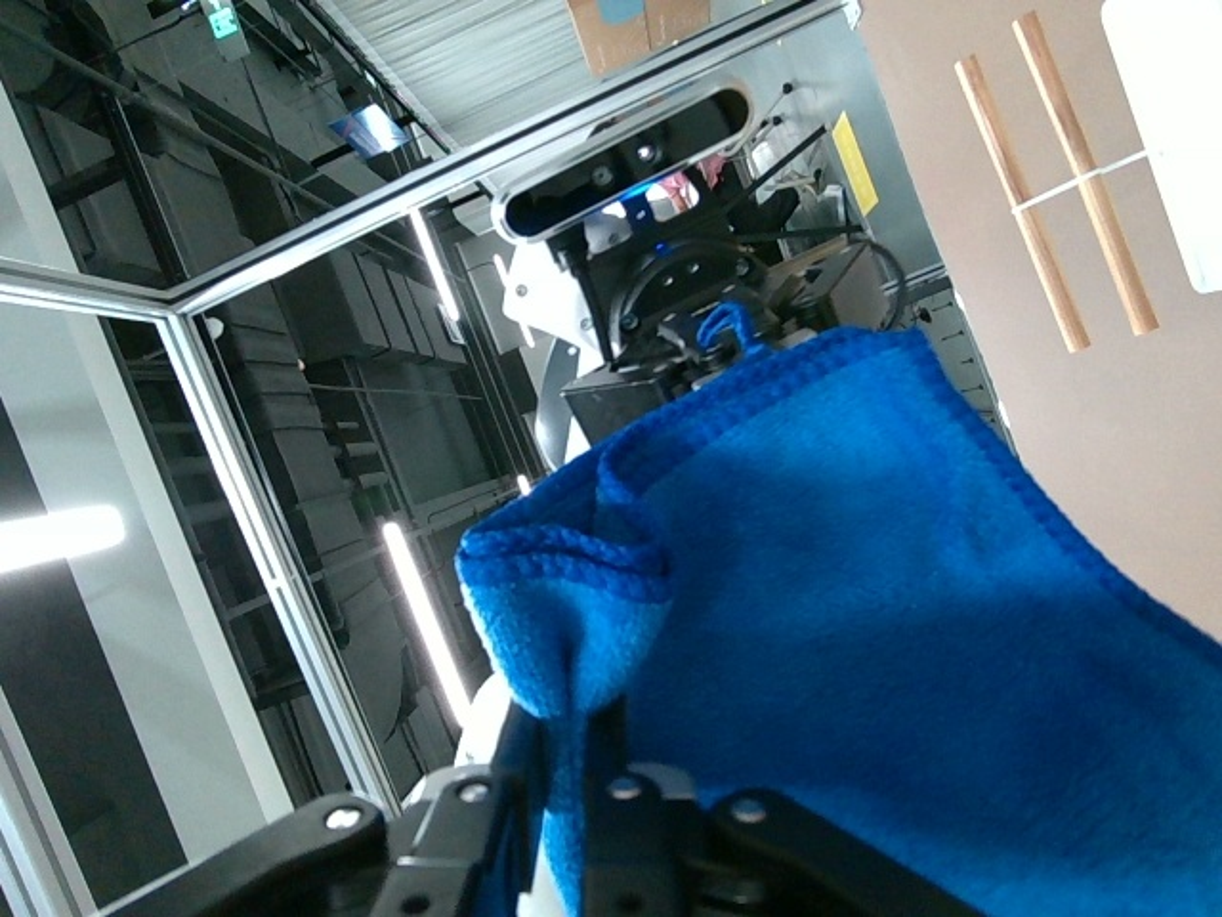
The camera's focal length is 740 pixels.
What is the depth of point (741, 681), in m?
0.151
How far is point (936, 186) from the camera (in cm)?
97.5
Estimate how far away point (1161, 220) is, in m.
0.577
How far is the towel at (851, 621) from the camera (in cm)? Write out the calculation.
Real span ≈ 14.3 cm
Edge pixels: (476, 621), (1186, 621)
Span in pixels = 1186 - 476 = 710 px
Distance = focal length · real span / span in pixels = 740 · 14.3 / 710 = 14.9 cm
